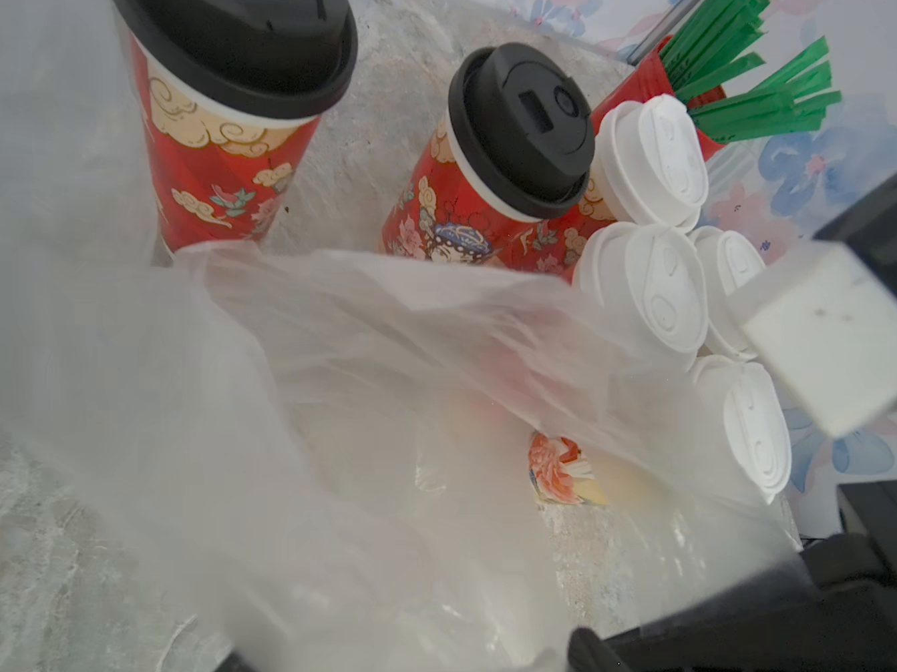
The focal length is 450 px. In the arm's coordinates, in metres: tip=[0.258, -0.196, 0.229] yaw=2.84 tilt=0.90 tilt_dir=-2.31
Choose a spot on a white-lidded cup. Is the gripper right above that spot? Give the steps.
White-lidded cup: pixel (640, 273)
Spot straight below the gripper: (262, 584)
Gap right in the picture ≈ 0.138 m
Gap up in the picture ≈ 0.142 m
Picture right, in the arm's axes = (cos(yaw), sin(yaw)) = (cos(2.84), sin(2.84)) = (-0.955, 0.297)
Picture up, in the arm's axes = (-sin(yaw), cos(yaw)) = (-0.297, -0.955)
Move = gap right × picture right + gap up × picture up = 0.138 × (-0.955, 0.297) + 0.142 × (-0.297, -0.955) = (-0.174, -0.095) m
Target = tip + move = (0.258, -0.196) + (-0.174, -0.095) = (0.084, -0.291) m
Length of the move = √((-0.174)² + (-0.095)²) = 0.198 m
Lined up (within 0.02 m)? 0.198 ≥ 0.02, so no
